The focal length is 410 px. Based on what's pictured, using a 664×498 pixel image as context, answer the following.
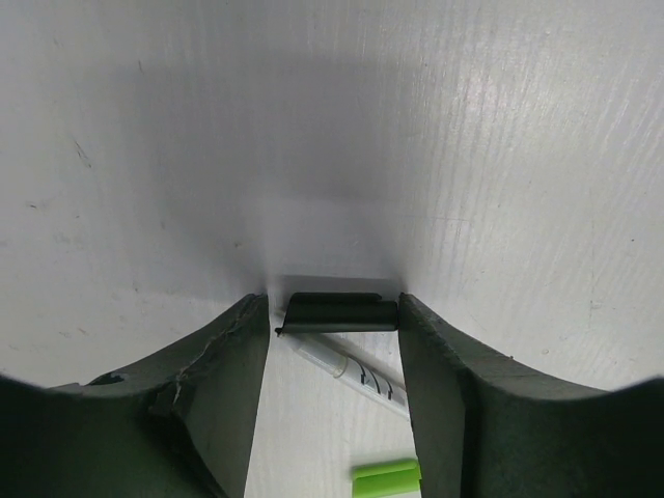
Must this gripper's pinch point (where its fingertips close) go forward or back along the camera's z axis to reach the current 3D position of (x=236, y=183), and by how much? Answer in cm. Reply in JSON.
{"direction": "back", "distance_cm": 2.1}

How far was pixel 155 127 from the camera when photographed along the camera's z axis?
0.392ft

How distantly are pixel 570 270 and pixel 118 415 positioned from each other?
14.5 cm

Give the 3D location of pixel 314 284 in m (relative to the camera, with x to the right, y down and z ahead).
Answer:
(-0.006, 0.011, 0.147)

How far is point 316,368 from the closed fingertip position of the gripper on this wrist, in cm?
3.7

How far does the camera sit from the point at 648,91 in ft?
0.369

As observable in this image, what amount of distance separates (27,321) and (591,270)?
0.214 meters

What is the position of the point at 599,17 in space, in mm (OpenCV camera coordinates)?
(69, -61, 104)

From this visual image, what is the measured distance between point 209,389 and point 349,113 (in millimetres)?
82

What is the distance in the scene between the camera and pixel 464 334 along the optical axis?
0.102 meters

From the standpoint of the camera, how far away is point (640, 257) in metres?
0.140

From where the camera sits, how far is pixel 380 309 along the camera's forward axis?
0.477ft

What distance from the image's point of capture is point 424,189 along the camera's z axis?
128 millimetres

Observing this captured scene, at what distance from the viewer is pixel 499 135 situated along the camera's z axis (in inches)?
4.70

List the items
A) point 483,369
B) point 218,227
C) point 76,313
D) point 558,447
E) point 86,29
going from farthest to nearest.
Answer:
point 76,313, point 218,227, point 86,29, point 483,369, point 558,447

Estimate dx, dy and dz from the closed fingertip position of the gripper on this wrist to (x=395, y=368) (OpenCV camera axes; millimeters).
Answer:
(26, 30, 19)

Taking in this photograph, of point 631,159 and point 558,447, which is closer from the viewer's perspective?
point 558,447

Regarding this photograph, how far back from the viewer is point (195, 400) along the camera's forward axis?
7.5 centimetres

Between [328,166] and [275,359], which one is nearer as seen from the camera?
[328,166]

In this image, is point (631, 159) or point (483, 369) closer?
point (483, 369)

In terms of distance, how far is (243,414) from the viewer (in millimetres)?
112

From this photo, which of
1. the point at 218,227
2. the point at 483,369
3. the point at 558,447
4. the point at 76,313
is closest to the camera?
the point at 558,447

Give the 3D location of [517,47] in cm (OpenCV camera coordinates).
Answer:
(4.9, -5.5, 10.7)

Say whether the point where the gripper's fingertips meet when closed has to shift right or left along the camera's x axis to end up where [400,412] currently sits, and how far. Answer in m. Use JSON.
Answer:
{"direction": "right", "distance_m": 0.029}

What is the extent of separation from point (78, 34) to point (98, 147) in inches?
1.21

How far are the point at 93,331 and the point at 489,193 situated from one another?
157 mm

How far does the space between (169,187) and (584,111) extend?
12.6cm
